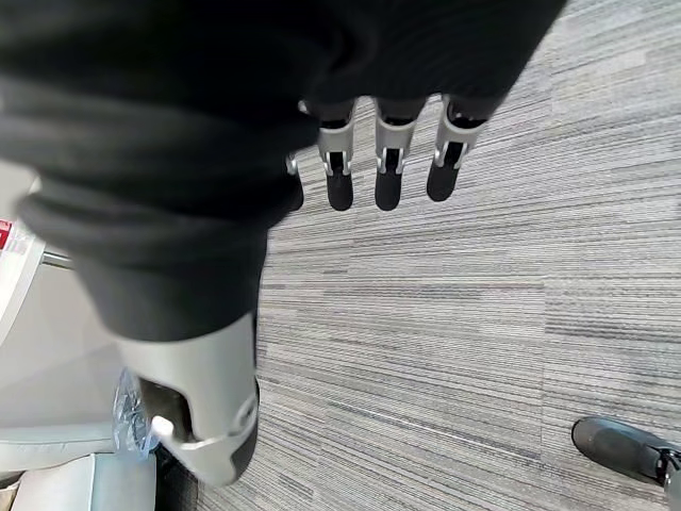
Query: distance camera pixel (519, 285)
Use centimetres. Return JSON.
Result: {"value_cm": 60.0}
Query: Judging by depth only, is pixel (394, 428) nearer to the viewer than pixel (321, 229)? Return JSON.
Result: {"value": true}
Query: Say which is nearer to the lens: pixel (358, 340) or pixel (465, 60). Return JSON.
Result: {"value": "pixel (465, 60)"}
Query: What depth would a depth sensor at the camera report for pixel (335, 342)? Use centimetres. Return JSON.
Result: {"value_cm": 83.1}
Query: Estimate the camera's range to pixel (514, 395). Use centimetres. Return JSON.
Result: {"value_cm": 57.1}
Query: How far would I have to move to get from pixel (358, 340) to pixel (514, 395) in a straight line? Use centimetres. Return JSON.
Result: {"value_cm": 33.1}
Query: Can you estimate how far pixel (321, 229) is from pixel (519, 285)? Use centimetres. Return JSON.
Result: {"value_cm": 52.2}
